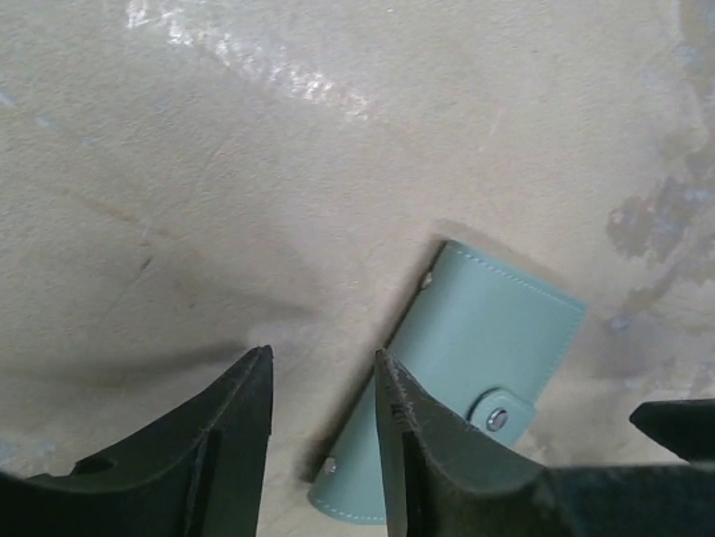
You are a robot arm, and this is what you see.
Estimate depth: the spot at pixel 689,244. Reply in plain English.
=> The spot at pixel 689,244 has a depth from the camera of 25.3 cm.
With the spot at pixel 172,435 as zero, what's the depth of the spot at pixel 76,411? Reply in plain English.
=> The depth of the spot at pixel 76,411 exceeds that of the spot at pixel 172,435 by 5.2 cm.
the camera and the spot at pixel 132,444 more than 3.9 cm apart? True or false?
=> True
